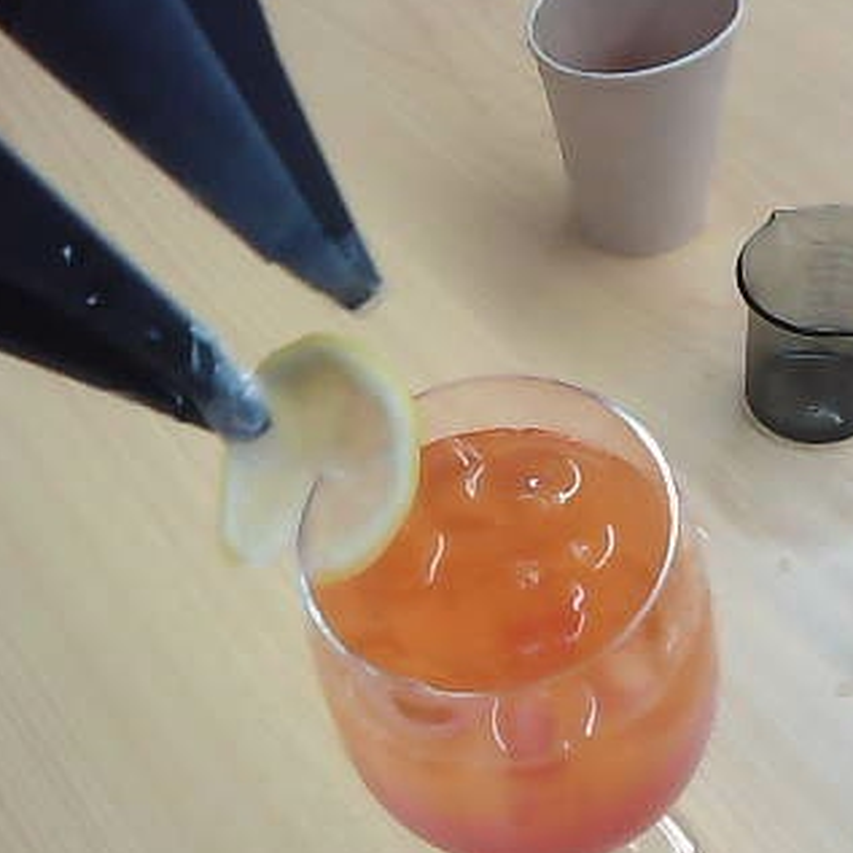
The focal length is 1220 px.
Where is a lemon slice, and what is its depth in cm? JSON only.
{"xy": [345, 434], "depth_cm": 20.7}
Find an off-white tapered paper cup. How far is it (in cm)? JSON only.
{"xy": [633, 30], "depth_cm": 47.5}
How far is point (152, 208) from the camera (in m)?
0.580
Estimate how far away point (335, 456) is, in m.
0.211
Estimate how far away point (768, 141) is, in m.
0.527
